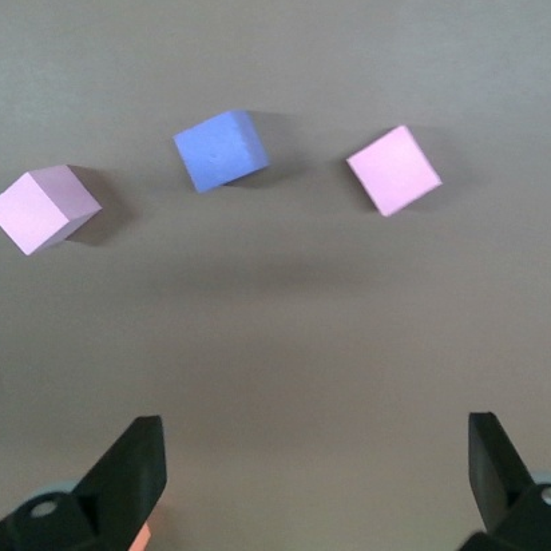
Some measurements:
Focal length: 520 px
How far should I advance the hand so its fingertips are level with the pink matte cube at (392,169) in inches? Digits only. 12.2
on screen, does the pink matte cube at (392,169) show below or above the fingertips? above
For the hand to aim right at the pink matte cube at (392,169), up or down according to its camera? up
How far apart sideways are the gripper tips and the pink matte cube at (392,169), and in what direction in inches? 1.9 to the right
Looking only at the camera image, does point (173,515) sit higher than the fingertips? no
